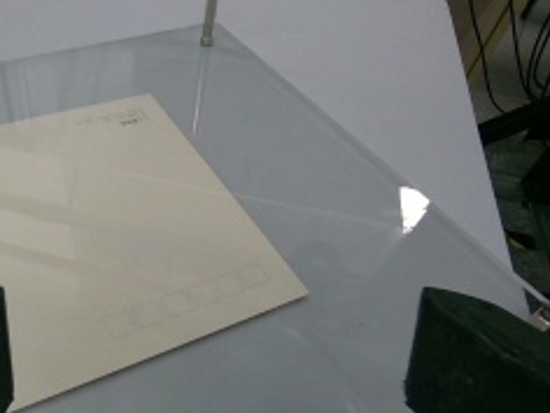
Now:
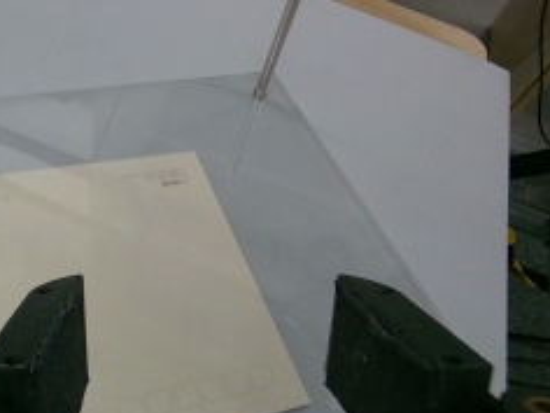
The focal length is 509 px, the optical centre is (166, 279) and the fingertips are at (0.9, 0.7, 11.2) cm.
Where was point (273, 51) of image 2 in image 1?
[210, 3]
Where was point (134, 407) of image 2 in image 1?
[121, 320]
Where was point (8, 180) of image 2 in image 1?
out of view
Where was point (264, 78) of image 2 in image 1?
[207, 25]
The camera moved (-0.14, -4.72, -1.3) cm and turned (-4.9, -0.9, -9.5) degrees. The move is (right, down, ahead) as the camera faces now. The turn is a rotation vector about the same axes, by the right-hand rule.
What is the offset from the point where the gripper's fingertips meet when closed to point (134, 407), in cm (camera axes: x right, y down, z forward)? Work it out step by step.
In image 1: (121, 320)
Lens distortion: small
Without the rotation = (121, 320) rotated by (4.9, 0.9, 9.5) degrees = (127, 269)
Disparity in y = 269 − 407 = -138 px
Pixels from centre = 269 − 279 = -10 px
Depth = (focal length × move down − pixels from centre × move ahead) / disparity = (509 × (-4.72) − (-10) × (-1.3)) / (-138) = (-2402.48 − 13) / (-138) = -2415.48 / (-138) = 17.5 cm
Right of the camera = (x − centre x) × depth / focal length = (134 − 166) × 17.5 / 509 = -1.1 cm
Down from the camera = (y − centre y) × depth / focal length = (407 − 279) × 17.5 / 509 = 4.4 cm
Offset = (right, down, depth) − fingertips = (-1.1, 4.4, 17.5) − (0.9, 0.7, 11.2) = (-2.0, 3.7, 6.3) cm
If I closed now, would that point be between the fingertips? no
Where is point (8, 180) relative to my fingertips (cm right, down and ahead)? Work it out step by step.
In image 1: out of view, so can't triangulate
Depth by eye ≈ 22.2 cm
Right of the camera = (x − centre x) × depth / focal length = (8 − 166) × 22.2 / 509 = -6.9 cm
Down from the camera = (y − centre y) × depth / focal length = (180 − 279) × 22.2 / 509 = -4.3 cm
Offset = (right, down, depth) − fingertips = (-6.9, -4.3, 22.2) − (0.9, 0.7, 11.2) = (-7.8, -5.0, 11.0) cm
If I closed now, would that point be between the fingertips? no
